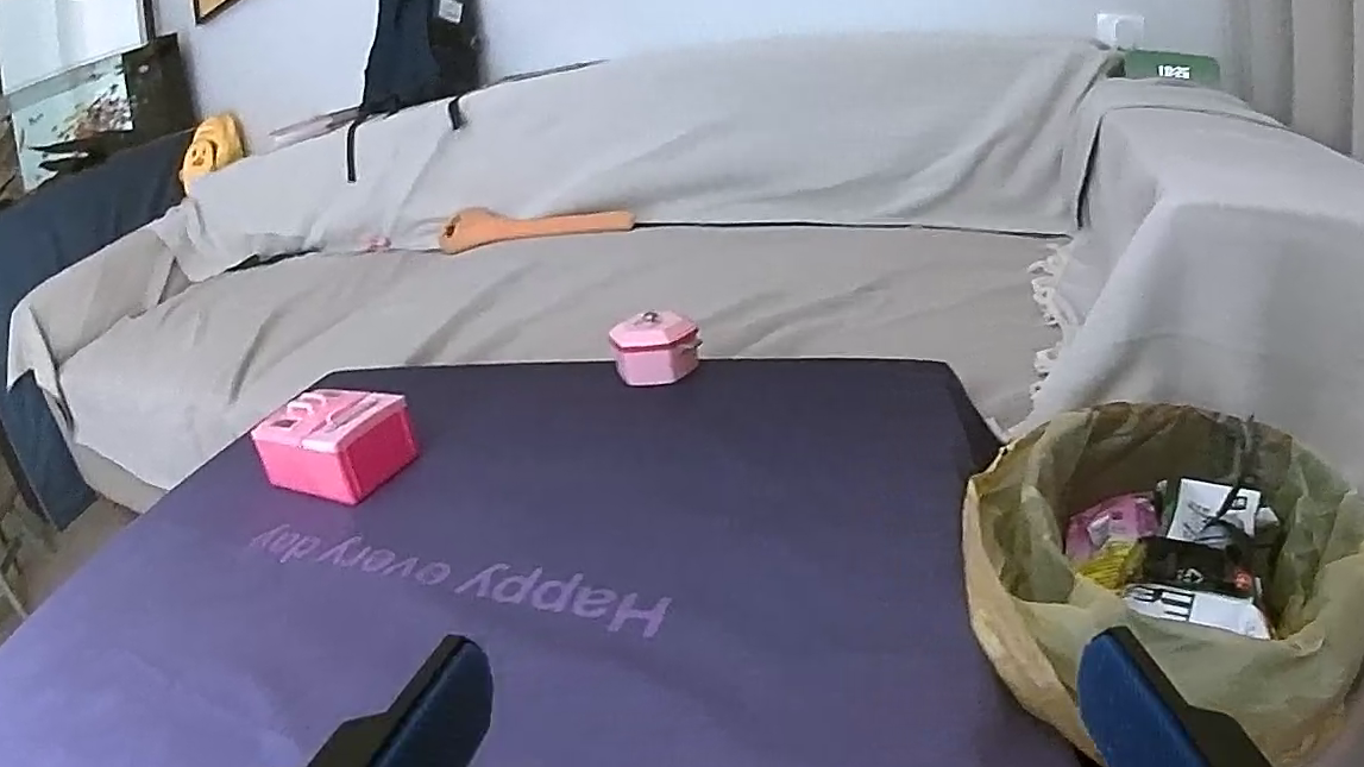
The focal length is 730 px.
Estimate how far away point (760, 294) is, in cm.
76.3
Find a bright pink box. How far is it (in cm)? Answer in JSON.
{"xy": [337, 444], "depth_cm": 39.0}
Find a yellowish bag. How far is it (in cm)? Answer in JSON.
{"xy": [1037, 616], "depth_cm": 29.1}
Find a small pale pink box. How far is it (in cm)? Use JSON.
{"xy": [654, 347], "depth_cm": 52.4}
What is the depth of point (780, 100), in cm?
100.8
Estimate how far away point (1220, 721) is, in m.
0.080
